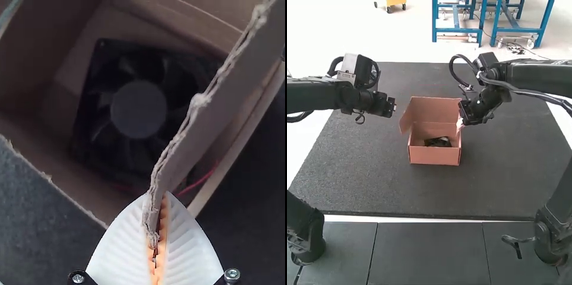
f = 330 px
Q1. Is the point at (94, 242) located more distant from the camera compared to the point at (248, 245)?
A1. yes

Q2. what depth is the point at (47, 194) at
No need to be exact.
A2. 283 millimeters.

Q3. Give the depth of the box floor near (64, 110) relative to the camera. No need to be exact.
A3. I'd estimate 276 millimeters.

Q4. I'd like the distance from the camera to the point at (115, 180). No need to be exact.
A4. That's 241 millimeters.

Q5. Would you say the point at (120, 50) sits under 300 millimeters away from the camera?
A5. yes

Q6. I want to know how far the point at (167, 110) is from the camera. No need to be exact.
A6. That's 223 millimeters.

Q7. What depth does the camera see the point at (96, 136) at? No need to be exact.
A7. That's 240 millimeters.

